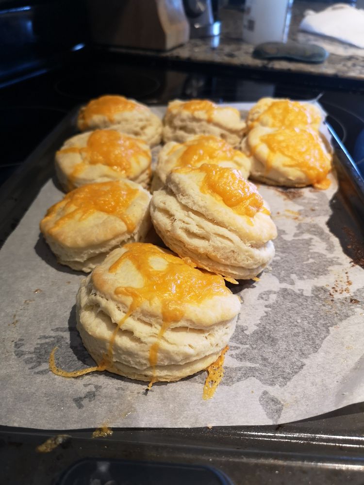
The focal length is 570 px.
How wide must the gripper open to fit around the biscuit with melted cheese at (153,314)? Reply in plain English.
About 2.8 in, judging by the image.

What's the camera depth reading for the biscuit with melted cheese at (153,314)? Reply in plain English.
I'd estimate 9.8 in.

